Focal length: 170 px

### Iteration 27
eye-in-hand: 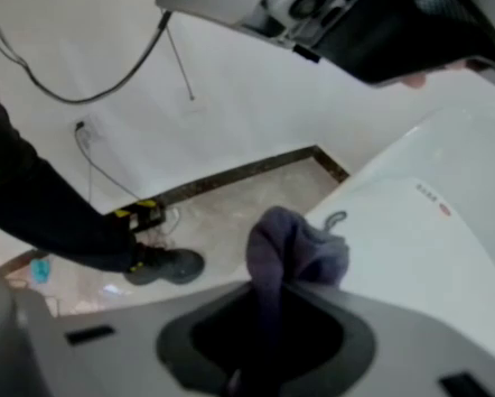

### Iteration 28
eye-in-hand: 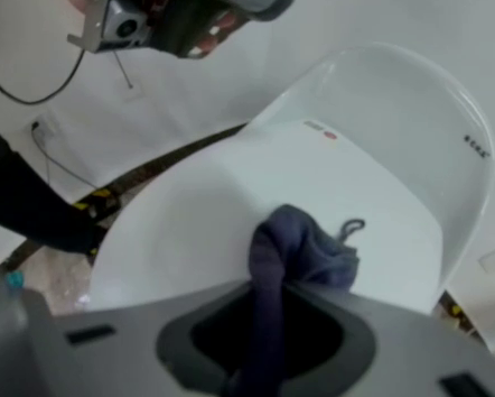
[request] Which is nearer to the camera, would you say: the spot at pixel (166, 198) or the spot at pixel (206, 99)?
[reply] spot at pixel (166, 198)
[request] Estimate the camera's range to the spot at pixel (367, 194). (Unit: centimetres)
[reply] 18.3
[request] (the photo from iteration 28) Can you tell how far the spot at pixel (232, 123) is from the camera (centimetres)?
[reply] 83.7
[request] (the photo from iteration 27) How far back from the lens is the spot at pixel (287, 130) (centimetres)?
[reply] 70.1
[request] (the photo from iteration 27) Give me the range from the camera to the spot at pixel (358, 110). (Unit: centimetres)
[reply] 55.0
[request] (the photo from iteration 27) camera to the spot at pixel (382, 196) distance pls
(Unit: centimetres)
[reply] 17.5
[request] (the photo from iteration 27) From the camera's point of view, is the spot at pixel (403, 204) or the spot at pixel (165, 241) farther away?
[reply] spot at pixel (165, 241)
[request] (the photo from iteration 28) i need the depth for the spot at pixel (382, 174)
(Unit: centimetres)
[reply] 20.4
